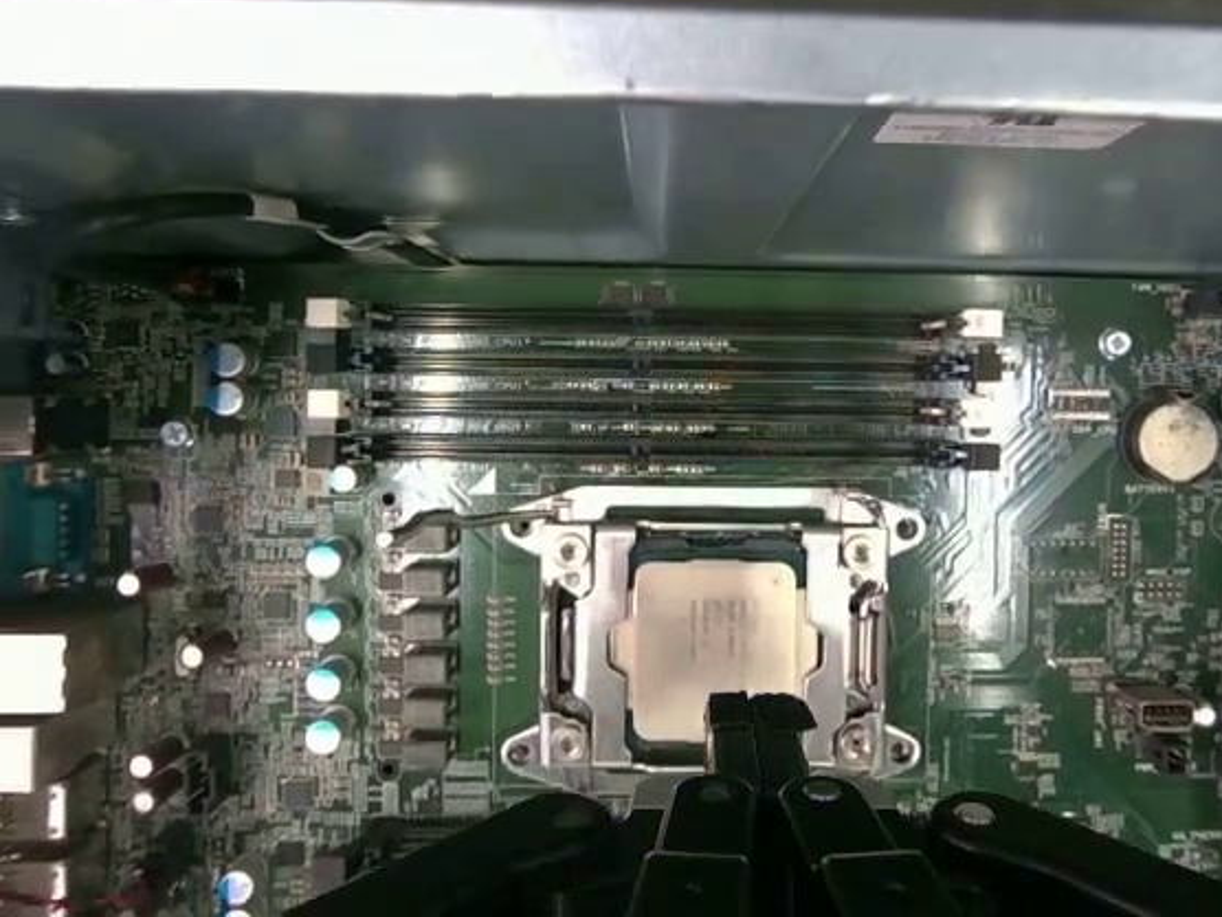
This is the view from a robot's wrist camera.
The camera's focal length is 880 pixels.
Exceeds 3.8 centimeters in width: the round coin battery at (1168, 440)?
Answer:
no
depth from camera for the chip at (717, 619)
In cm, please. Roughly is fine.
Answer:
21 centimeters
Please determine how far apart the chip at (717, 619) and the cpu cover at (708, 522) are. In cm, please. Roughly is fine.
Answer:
2 centimeters
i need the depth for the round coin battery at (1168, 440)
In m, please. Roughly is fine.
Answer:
0.21 meters
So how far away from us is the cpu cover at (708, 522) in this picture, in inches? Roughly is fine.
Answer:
8 inches
